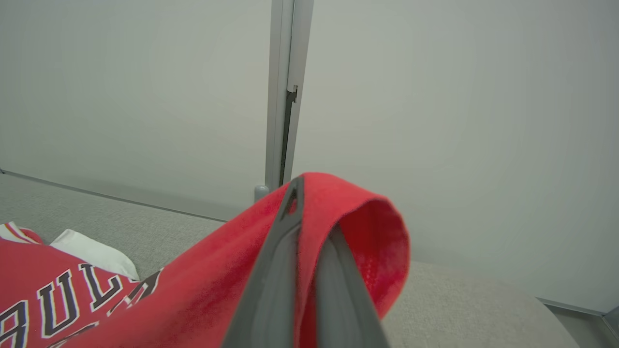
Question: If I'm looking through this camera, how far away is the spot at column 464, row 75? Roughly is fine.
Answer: 16 inches

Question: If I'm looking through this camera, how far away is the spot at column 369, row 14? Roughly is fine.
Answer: 15 inches

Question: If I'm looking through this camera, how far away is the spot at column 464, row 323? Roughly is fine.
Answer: 10 inches

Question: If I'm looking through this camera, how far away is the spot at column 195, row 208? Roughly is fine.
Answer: 26 inches

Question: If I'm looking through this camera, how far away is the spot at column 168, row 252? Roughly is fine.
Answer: 11 inches

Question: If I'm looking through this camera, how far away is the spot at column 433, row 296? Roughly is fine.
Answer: 12 inches

